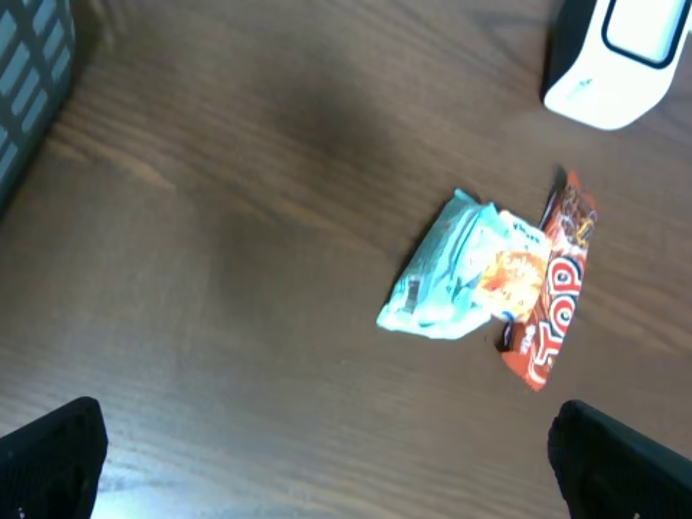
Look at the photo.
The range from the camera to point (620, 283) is 420mm.
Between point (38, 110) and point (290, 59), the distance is 185mm.
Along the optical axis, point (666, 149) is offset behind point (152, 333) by 168mm.
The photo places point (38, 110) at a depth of 273mm.
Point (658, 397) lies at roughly 408mm from the camera.
